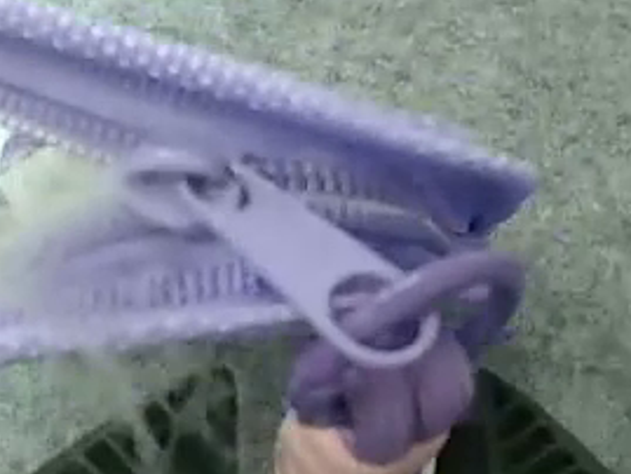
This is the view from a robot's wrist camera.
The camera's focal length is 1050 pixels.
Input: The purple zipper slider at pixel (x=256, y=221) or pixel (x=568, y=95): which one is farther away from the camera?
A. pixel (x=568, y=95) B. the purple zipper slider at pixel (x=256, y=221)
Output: A.
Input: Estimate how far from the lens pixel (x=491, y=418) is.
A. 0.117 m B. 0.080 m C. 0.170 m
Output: A.
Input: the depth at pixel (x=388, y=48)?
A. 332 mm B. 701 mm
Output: A.
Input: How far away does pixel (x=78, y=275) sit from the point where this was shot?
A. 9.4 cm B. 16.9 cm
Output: A.
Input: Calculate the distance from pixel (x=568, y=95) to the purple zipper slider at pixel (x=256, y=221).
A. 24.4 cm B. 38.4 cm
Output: A.
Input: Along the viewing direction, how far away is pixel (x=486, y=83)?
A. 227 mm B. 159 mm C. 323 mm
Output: C.
